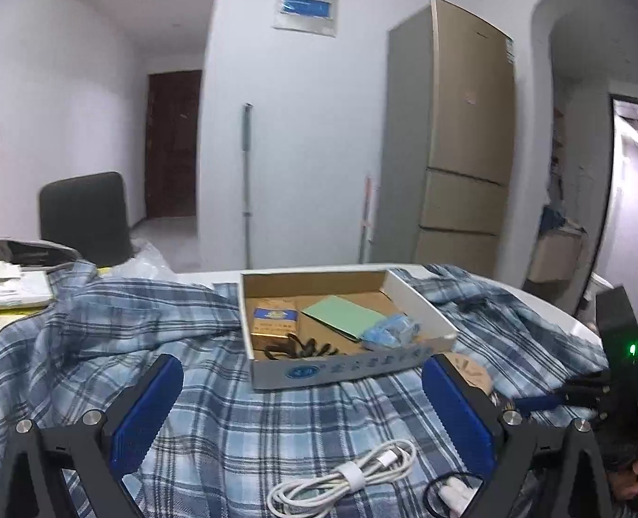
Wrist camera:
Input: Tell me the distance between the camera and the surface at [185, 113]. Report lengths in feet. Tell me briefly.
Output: Roughly 10.7 feet from the viewpoint.
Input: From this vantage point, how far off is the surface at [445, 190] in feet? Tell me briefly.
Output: The depth is 3.6 feet.
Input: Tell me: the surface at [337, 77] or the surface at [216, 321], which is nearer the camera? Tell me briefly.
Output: the surface at [216, 321]
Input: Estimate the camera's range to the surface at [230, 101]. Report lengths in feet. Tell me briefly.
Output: The camera is 4.0 feet from the surface at [230, 101].
